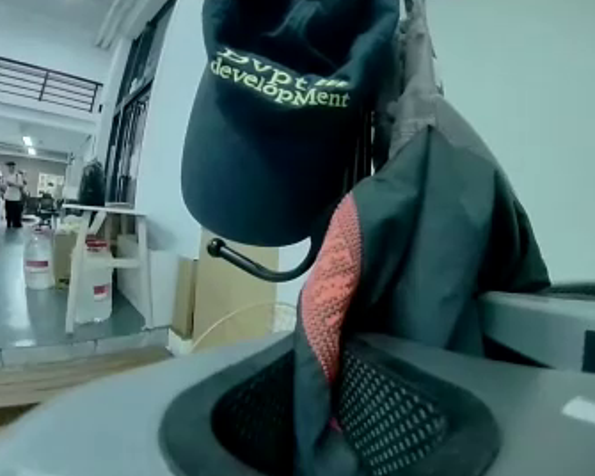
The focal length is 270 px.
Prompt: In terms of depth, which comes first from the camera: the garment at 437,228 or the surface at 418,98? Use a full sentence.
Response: Weighing the garment at 437,228 against the surface at 418,98 for camera distance, the nearer is the garment at 437,228.

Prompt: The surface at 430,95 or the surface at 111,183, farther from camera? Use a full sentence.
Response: Between the surface at 430,95 and the surface at 111,183, the one lying at greater depth is the surface at 111,183.

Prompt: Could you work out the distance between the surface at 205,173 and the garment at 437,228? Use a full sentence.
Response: Between the surface at 205,173 and the garment at 437,228, the distance is 5.6 inches.

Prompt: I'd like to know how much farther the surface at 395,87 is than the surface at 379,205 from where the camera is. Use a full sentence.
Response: In this image, the surface at 395,87 is behind the surface at 379,205 by roughly 2.9 inches.

